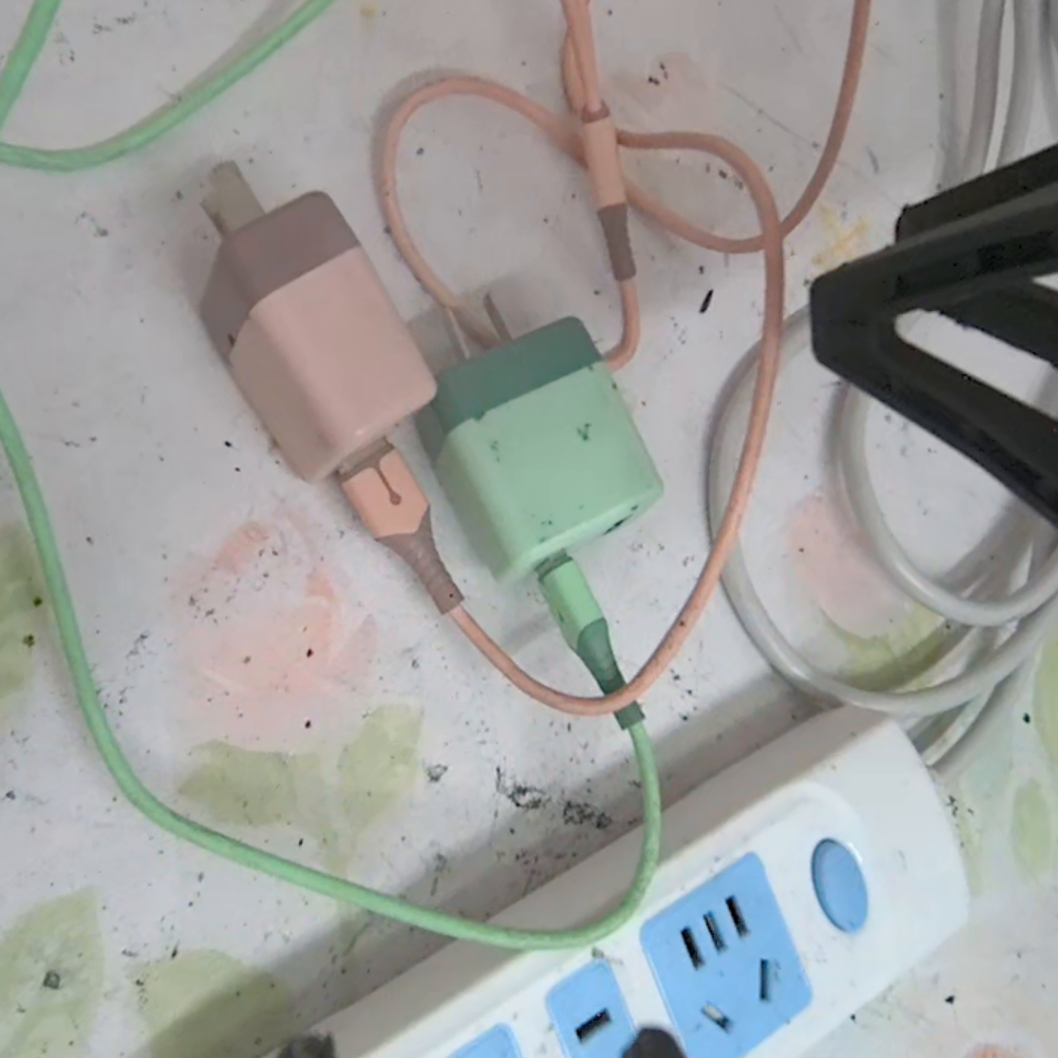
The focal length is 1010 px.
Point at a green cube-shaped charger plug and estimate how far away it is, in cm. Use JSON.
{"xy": [523, 426], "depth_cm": 22.5}
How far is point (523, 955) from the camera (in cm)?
20.6
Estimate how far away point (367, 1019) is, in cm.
20.3
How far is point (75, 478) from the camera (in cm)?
21.7
